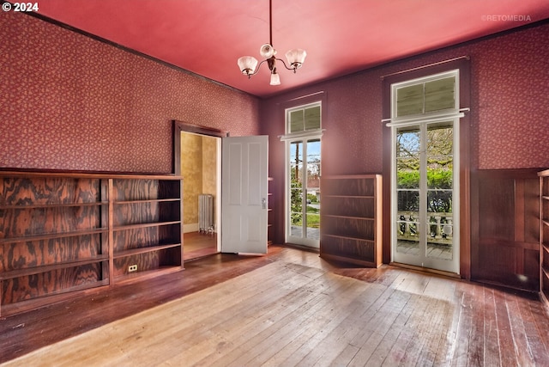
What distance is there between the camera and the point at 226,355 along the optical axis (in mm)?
2104

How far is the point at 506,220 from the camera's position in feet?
11.5

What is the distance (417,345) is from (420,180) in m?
2.68

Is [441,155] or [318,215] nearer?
[441,155]

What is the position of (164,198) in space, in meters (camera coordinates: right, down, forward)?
(-1.80, 0.24, 4.27)

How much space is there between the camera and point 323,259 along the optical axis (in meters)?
4.74

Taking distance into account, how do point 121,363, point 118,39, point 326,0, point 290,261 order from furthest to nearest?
point 290,261
point 118,39
point 326,0
point 121,363

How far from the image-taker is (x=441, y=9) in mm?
3002

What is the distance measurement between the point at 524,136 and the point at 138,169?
5.33m

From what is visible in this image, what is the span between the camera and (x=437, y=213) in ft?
13.4

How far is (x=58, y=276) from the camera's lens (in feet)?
10.5

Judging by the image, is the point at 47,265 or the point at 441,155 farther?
the point at 441,155

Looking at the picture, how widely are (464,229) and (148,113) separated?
502cm

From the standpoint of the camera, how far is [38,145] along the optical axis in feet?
10.1

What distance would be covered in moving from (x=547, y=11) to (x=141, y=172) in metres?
5.61

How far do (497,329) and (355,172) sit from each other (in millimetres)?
2878

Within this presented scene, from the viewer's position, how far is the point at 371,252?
14.7 ft

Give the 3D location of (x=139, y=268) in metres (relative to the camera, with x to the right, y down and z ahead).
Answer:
(-2.05, 1.29, 3.96)

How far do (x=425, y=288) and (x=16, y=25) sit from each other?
229 inches

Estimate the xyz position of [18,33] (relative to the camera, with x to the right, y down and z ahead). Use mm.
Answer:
(-2885, -1691, 2945)

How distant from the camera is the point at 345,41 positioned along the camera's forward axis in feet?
12.1

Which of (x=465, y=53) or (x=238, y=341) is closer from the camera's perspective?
(x=238, y=341)

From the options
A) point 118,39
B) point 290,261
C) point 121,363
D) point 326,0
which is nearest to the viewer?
point 121,363
